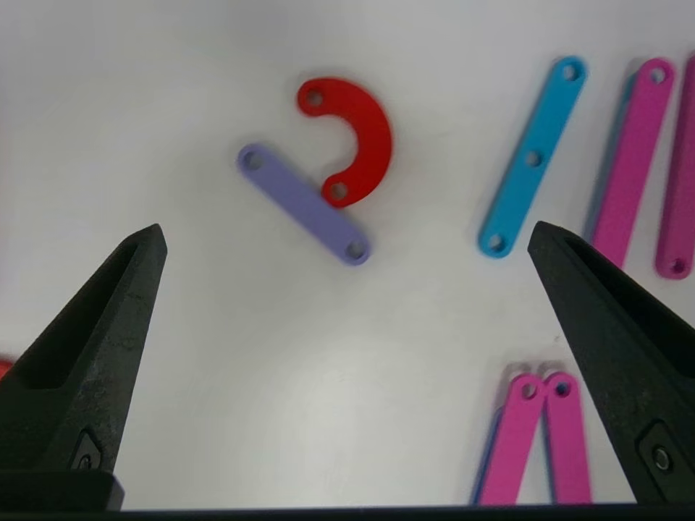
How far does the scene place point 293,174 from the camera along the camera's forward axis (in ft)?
0.801

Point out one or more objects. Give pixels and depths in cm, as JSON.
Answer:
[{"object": "lilac strip", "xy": [304, 205], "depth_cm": 24.6}]

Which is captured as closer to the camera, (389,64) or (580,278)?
(580,278)

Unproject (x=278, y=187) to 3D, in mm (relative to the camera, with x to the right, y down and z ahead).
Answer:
(-37, -38, 244)

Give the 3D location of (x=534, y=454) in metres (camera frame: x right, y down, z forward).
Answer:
(0.108, 0.113, 0.279)

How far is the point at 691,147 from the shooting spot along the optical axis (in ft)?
0.890

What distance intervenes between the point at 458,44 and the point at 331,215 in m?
0.118

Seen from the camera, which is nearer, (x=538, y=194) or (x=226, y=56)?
(x=226, y=56)

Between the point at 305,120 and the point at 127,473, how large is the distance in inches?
8.58

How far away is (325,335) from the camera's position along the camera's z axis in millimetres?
259

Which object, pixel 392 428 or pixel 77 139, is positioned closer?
pixel 77 139

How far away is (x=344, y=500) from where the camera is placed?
10.51 inches

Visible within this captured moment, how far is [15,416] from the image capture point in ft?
0.215

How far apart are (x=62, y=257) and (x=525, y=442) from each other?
0.894 feet

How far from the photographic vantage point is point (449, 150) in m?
0.262

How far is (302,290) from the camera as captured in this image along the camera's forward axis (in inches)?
10.08

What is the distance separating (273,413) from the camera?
25.9cm

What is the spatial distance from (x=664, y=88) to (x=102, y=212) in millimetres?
313
